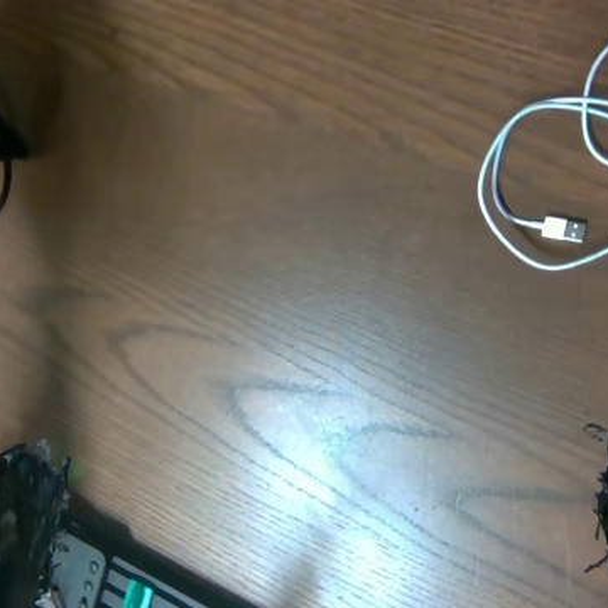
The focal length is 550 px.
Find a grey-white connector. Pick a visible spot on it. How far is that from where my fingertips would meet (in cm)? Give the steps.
Where the fingertips would meet: pixel (314, 502), depth ~ 9.5 cm
Grey-white connector: pixel (563, 228), depth ~ 36.2 cm
Forward = object depth - fingertip depth = 36.2 - 9.5 = 26.7 cm
Right of the fingertips ~ 16.4 cm
Down from the fingertips ~ -8.3 cm
Total distance = sqrt(forward**2 + right**2 + down**2) = sqrt(26.7**2 + 16.4**2 + (-8.3)**2) = 32.4 cm
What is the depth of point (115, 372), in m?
0.475
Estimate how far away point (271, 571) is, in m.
0.444
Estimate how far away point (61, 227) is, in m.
0.481
